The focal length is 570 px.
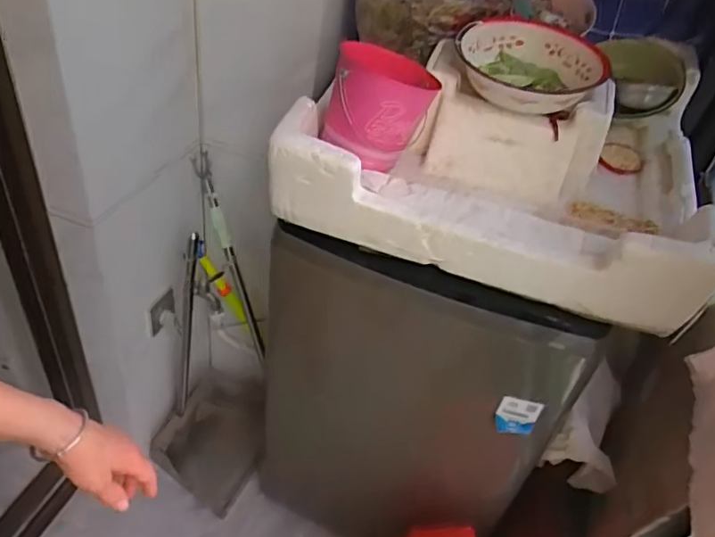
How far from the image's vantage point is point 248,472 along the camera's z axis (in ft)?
4.891

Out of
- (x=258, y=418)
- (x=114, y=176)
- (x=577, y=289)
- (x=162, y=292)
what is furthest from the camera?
(x=258, y=418)

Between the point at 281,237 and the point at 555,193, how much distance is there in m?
0.420

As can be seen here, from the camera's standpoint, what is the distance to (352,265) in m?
0.872

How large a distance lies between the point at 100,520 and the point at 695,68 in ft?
4.916

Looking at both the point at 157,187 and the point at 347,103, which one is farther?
the point at 157,187

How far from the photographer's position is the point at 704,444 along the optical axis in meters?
0.710

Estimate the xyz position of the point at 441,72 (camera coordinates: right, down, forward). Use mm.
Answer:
(130, -301, 876)

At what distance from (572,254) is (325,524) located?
3.208ft

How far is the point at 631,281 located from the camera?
0.723 metres

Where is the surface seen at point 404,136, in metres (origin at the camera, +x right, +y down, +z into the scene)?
(0.067, -0.188, 0.817)

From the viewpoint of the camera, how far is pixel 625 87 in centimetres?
96.6

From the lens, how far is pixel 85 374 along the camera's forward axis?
1.158m

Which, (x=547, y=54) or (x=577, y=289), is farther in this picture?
(x=547, y=54)

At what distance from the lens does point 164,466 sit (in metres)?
1.414

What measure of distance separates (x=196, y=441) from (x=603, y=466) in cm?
100.1

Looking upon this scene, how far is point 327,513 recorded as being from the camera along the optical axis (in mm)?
1415

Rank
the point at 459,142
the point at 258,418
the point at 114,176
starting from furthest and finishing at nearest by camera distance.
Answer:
1. the point at 258,418
2. the point at 114,176
3. the point at 459,142

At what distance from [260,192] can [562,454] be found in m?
0.836

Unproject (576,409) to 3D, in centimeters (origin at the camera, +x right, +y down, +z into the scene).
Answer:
(37.1, 23.9, 96.9)

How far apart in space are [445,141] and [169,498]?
3.446 ft

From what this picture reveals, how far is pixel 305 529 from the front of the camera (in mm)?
1409
